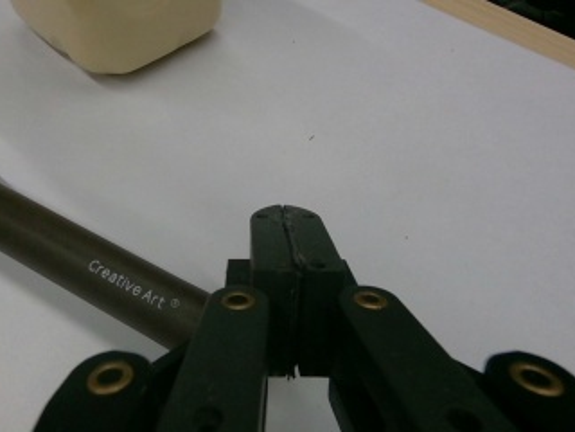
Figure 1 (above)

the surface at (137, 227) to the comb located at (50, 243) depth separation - 2.5cm
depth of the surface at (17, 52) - 17.2cm
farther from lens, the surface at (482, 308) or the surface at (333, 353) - the surface at (482, 308)
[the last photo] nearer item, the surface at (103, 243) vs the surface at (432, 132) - the surface at (103, 243)
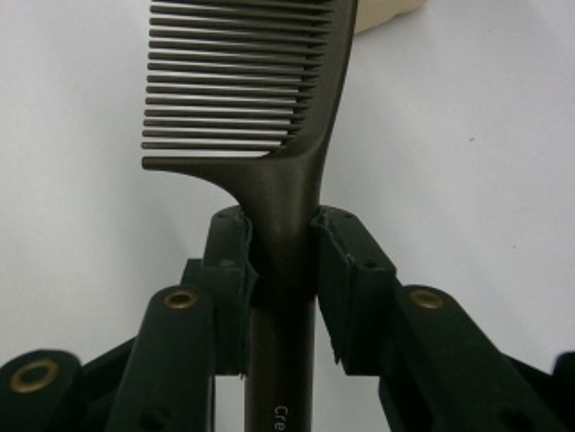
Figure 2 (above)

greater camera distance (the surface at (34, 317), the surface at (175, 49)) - the surface at (34, 317)
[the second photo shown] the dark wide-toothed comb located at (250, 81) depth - 9.1cm
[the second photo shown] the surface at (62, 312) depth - 15.7cm
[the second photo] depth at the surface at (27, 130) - 17.2cm
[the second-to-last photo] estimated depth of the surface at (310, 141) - 17.3cm
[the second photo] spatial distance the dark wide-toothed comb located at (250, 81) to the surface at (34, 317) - 13.9cm
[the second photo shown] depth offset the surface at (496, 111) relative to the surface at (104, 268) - 5.6cm
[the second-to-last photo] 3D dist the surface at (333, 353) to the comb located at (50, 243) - 8.8cm
